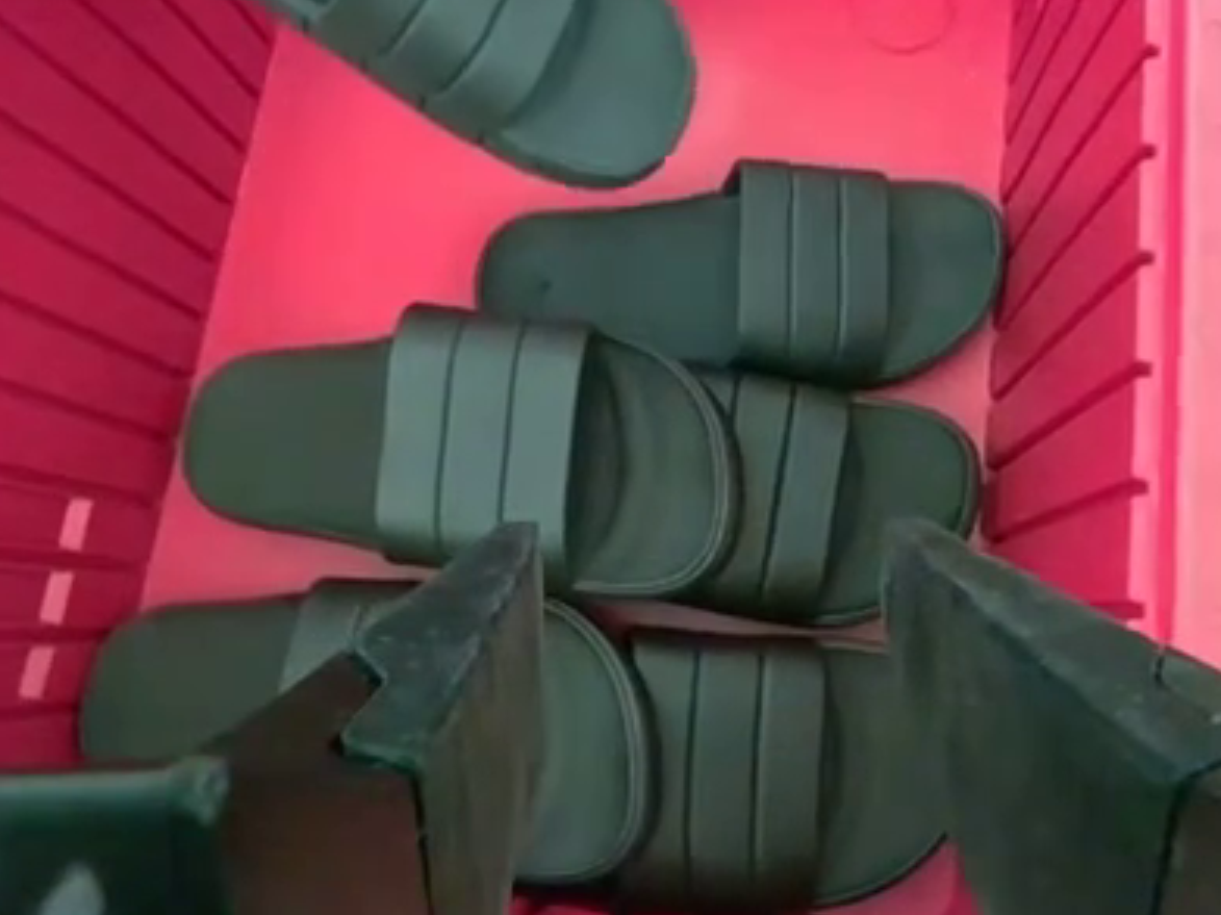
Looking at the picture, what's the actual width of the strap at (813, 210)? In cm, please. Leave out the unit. 6.2
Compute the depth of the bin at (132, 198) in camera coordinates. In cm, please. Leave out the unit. 44.8
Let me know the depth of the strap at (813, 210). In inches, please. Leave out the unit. 17.0
